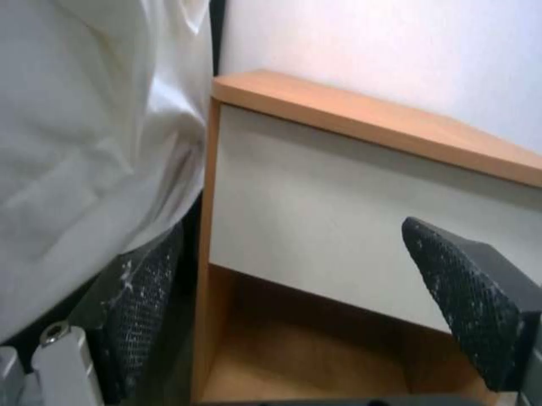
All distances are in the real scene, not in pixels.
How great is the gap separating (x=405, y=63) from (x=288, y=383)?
1.667 ft

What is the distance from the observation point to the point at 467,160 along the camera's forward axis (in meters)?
0.261

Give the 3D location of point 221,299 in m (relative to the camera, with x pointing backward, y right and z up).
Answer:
(-0.467, -0.083, -0.120)

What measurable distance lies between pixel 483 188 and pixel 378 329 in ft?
1.390

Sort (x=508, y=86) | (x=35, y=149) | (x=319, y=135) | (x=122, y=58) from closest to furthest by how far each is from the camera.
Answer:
(x=35, y=149) → (x=122, y=58) → (x=319, y=135) → (x=508, y=86)

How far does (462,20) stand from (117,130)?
1.994 feet

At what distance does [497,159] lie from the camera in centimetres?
25.8

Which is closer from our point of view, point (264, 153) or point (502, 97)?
point (264, 153)

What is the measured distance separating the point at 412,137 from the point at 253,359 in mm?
404

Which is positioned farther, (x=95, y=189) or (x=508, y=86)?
(x=508, y=86)

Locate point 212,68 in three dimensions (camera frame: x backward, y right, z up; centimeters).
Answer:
(-50.7, -10.7, 19.1)

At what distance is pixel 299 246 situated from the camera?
0.321 metres

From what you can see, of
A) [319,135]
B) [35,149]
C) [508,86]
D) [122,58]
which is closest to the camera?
[35,149]

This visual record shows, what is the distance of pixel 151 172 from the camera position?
1.000ft

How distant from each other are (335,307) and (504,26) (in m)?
0.536

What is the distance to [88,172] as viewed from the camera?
146 millimetres

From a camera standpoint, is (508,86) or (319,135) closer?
(319,135)

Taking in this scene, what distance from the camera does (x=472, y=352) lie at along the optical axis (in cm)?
8.8

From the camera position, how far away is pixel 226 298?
512 millimetres

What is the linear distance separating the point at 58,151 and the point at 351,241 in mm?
271

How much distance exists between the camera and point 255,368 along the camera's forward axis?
1.646ft

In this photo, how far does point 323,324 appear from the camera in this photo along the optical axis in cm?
61.5

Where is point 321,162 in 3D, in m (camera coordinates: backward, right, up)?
(-0.291, 0.054, 0.034)
